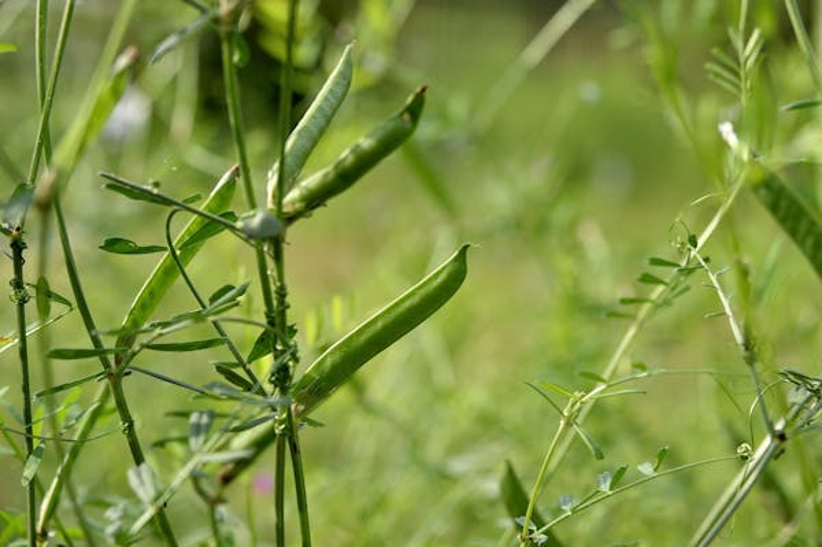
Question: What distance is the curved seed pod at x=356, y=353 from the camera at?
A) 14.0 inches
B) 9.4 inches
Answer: B) 9.4 inches

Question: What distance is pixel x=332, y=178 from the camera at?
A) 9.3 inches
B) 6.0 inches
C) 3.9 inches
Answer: A) 9.3 inches

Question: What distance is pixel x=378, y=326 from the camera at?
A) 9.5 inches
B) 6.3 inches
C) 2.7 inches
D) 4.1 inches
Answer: A) 9.5 inches

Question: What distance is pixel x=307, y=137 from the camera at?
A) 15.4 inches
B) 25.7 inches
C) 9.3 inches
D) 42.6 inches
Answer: C) 9.3 inches

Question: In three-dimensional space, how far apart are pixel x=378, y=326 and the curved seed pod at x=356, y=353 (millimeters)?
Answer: 5 millimeters

